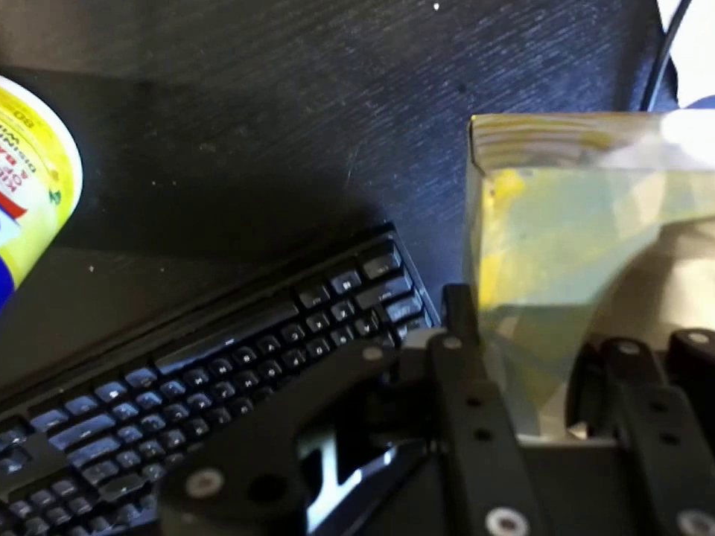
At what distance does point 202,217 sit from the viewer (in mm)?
365

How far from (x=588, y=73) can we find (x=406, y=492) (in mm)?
341

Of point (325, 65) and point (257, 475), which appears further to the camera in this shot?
point (325, 65)

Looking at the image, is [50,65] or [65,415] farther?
[65,415]

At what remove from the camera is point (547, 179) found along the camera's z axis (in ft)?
0.397

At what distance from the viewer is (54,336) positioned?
0.394m

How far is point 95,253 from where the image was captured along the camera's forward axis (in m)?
0.366

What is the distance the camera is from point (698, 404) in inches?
3.77

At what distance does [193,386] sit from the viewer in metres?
0.392

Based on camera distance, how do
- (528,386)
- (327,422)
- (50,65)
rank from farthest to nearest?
1. (50,65)
2. (528,386)
3. (327,422)

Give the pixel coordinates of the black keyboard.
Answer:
[230,372]

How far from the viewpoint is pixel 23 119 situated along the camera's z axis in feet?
0.925

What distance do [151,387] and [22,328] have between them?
9.6 centimetres

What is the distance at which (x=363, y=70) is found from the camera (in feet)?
1.084

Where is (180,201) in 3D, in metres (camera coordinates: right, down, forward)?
(-0.114, -0.043, 0.357)

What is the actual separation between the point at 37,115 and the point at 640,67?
36.3cm

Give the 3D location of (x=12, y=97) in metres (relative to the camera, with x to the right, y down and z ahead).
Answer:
(-0.178, -0.088, 0.288)

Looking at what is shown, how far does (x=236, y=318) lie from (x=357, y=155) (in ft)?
0.455
